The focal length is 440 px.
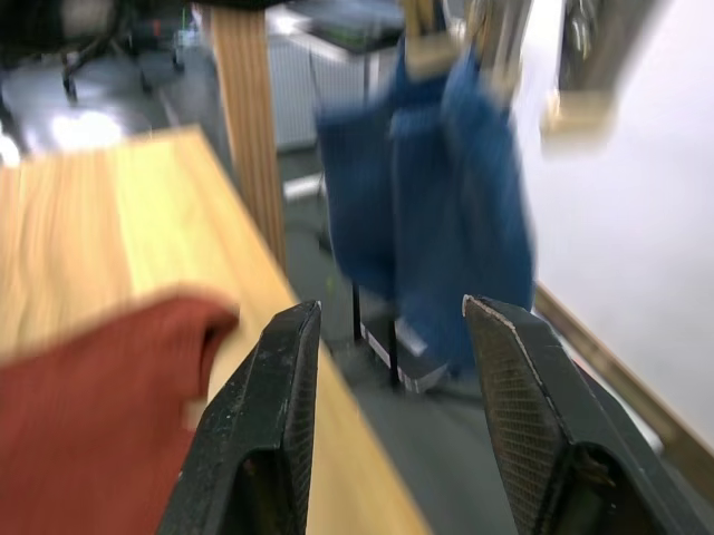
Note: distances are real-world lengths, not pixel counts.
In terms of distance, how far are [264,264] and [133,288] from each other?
3.62 inches

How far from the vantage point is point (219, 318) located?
10.62 inches

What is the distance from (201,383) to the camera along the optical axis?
0.241 m

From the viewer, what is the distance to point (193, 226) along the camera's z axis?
1.169ft

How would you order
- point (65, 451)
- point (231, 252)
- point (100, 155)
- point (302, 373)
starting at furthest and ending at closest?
point (100, 155) > point (231, 252) > point (65, 451) > point (302, 373)

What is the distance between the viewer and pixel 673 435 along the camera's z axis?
32.79 inches

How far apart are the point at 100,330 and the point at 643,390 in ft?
3.213

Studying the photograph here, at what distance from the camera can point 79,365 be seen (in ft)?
0.809

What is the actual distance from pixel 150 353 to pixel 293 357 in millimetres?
212

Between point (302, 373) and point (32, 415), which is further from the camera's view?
point (32, 415)

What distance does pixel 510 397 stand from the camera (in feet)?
0.244

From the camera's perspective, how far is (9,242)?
33.6cm

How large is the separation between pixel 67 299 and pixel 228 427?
292 mm

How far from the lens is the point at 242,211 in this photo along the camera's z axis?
0.375 metres

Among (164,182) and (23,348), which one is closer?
(23,348)

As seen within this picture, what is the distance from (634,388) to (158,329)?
3.143 feet

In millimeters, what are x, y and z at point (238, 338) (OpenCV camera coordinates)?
(-74, 46, 271)

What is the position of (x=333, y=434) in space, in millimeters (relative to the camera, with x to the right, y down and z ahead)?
(-12, 88, 224)

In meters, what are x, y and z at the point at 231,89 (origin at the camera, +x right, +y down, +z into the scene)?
(-0.116, -0.161, 0.399)

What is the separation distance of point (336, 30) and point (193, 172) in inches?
26.42

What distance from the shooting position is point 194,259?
1.070ft

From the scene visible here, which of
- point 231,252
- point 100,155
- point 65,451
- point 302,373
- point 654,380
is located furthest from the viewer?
point 654,380
